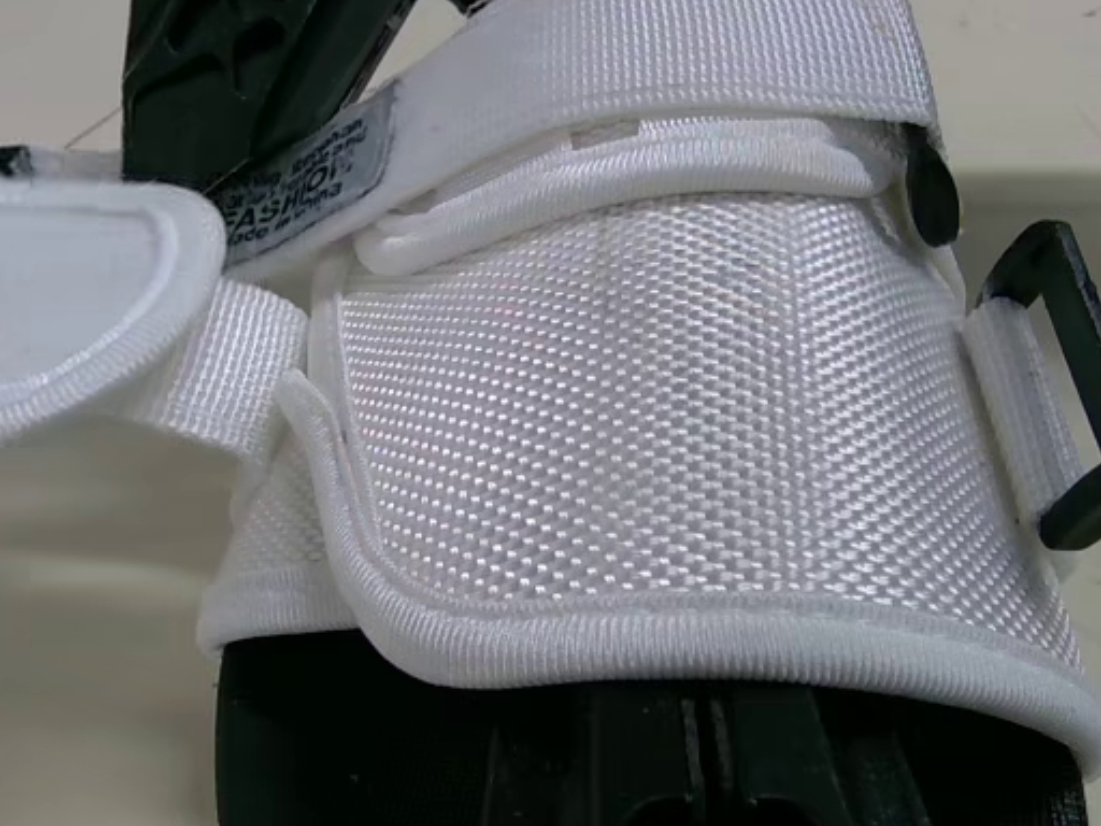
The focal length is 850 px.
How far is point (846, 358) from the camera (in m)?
0.08
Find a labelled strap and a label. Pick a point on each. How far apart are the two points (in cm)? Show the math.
Labelled strap: pixel (588, 50), depth ≈ 9.3 cm
Label: pixel (315, 179), depth ≈ 10.8 cm
Gap in the image plane ≈ 3.6 cm
Depth gap = 10.8 - 9.3 = 1.5 cm
Straight-line distance = sqrt(gap in the image plane^2 + depth gap^2) = sqrt(3.6^2 + 1.5^2) = 3.9 cm
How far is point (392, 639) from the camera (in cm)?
7.9
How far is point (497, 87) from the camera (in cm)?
9.8
